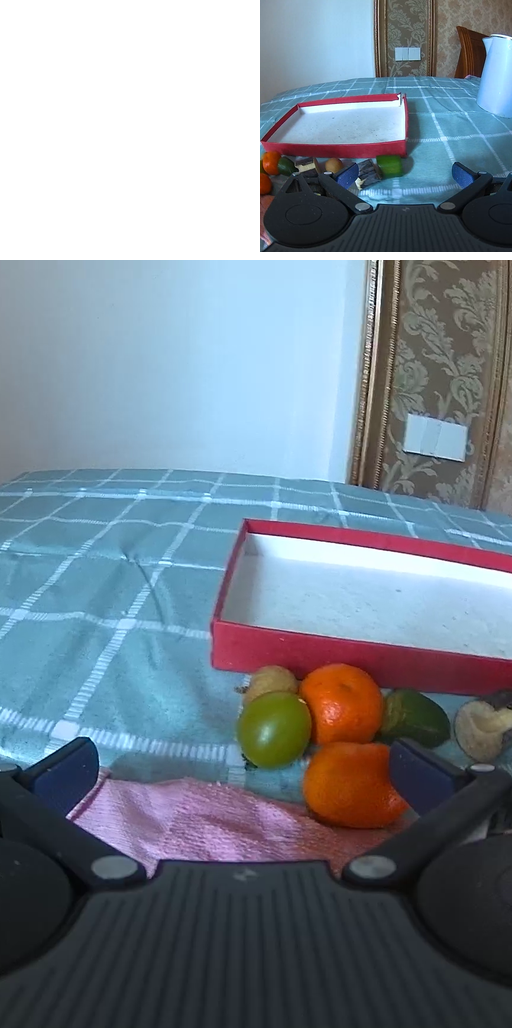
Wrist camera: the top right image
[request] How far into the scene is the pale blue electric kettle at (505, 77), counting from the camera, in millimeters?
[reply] 306 mm
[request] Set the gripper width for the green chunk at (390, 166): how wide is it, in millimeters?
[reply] 29 mm
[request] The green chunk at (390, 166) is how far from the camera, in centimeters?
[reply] 17.7 cm
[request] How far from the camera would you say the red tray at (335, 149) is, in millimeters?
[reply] 200 mm
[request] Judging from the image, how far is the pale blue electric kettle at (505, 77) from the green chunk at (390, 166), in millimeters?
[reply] 367 mm
